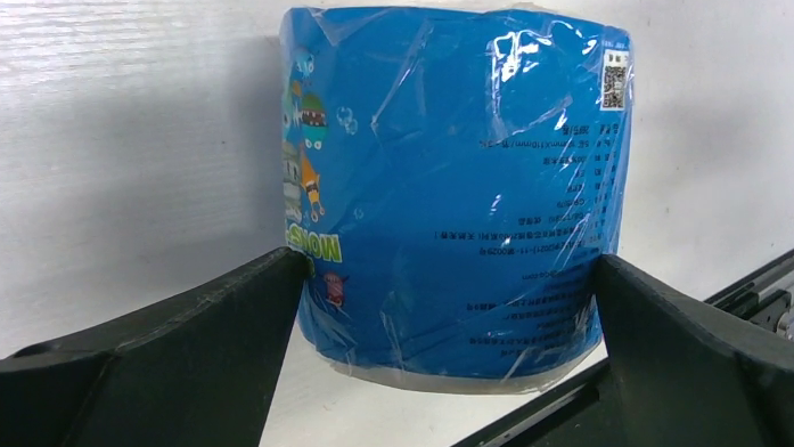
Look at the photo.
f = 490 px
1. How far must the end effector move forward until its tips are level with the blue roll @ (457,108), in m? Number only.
0.010
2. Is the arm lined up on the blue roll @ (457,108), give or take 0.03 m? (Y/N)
N
